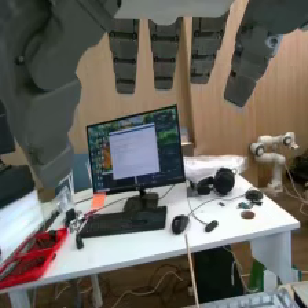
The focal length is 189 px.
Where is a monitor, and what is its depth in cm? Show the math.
Location: (136, 153)
Endpoints: (91, 160), (181, 150)
Size in the image = √((181 - 91)² + (160 - 150)²) = 91 px
Actual size ≈ 53.3 cm
Depth = focal length × actual size / size in the image = 189 × 53.3 / 91 = 110.7 cm
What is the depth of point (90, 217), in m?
1.062
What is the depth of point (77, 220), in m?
1.070
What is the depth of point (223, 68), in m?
2.481
